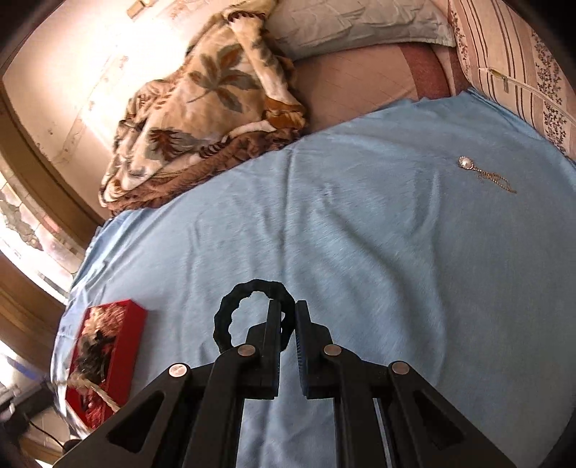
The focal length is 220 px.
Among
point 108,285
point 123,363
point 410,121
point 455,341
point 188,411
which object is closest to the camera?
point 188,411

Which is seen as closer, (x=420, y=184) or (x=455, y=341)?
(x=455, y=341)

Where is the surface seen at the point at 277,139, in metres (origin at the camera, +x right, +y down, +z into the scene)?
(-0.014, -0.222, 0.412)

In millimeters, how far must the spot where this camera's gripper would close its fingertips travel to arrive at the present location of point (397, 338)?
85

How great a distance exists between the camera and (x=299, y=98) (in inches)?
14.62

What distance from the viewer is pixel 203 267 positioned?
284 mm

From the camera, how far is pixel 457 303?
0.124 metres

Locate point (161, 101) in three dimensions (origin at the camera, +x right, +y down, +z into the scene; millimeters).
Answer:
(-288, -346, 374)

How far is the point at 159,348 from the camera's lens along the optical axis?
0.230 metres

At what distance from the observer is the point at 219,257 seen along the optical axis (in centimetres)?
28.1

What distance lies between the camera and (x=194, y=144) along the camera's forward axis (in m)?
0.408

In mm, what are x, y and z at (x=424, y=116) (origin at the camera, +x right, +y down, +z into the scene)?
(240, -226, 272)

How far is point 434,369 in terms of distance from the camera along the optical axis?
107 mm

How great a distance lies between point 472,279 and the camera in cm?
12.6

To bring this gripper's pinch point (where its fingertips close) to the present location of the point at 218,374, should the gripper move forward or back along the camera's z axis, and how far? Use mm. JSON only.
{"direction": "back", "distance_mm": 64}

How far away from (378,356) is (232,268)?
18.8 cm

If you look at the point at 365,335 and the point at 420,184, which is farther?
the point at 420,184

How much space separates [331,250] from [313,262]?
0.021 m

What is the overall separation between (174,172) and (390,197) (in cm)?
48.0

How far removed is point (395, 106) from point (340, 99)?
113 mm

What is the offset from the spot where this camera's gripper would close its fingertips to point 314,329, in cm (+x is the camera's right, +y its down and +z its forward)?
(1.3, 0.0, -3.4)

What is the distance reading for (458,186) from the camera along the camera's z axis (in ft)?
0.579

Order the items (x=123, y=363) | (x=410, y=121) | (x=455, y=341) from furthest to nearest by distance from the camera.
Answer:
(x=410, y=121) > (x=123, y=363) > (x=455, y=341)

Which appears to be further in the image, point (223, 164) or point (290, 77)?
point (223, 164)

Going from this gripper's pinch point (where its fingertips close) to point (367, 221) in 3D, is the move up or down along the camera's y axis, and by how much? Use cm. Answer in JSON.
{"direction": "up", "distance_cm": 6.3}

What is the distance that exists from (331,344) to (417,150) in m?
0.278

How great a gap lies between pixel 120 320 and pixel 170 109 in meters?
0.415
